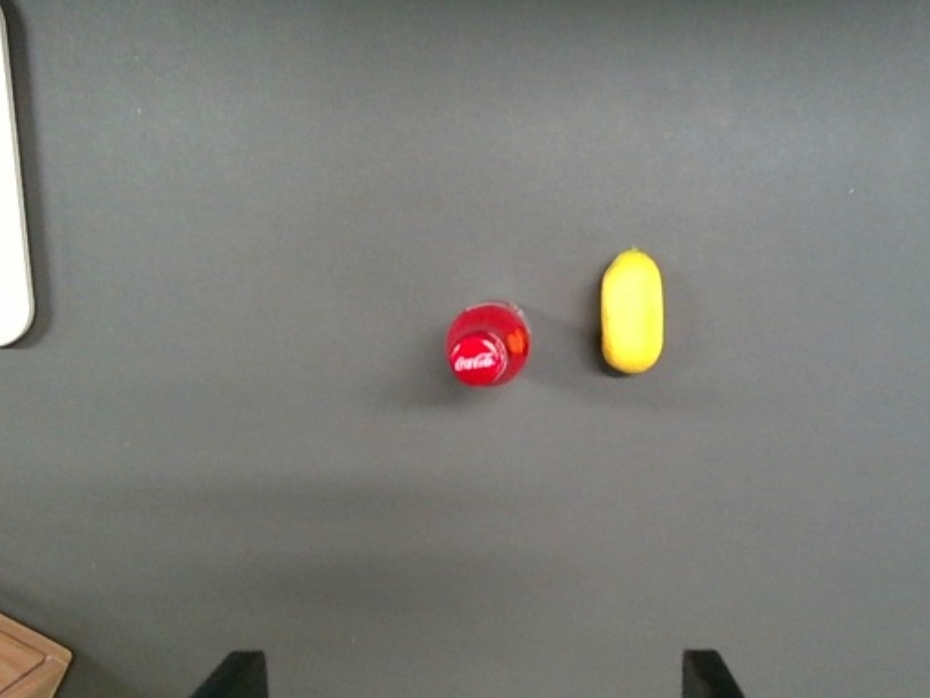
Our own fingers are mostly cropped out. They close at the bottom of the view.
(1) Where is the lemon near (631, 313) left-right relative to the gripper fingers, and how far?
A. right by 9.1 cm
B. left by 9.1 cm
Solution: A
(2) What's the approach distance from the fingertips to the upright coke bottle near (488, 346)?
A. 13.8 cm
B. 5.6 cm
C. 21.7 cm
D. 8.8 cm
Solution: C
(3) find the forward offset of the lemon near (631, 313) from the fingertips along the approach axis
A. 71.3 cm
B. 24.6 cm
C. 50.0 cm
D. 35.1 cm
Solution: D
